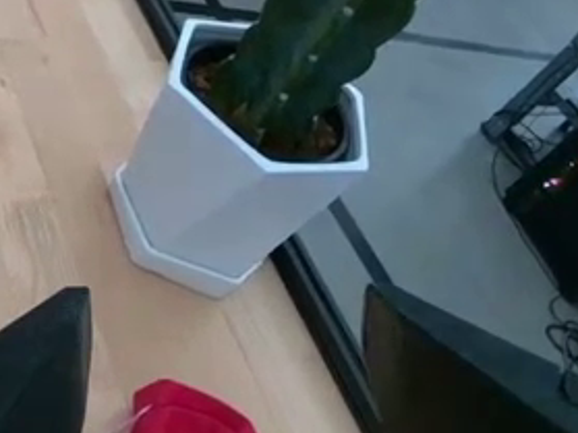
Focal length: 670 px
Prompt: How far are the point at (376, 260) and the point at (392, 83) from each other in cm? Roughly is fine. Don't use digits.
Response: One hundred one centimetres.

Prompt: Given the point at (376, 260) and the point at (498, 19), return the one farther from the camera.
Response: The point at (498, 19).

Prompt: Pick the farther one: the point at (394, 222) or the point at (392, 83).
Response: The point at (392, 83).

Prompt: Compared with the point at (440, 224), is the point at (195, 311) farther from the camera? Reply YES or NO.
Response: NO.

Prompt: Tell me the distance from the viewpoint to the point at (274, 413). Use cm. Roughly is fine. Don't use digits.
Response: Forty-four centimetres.

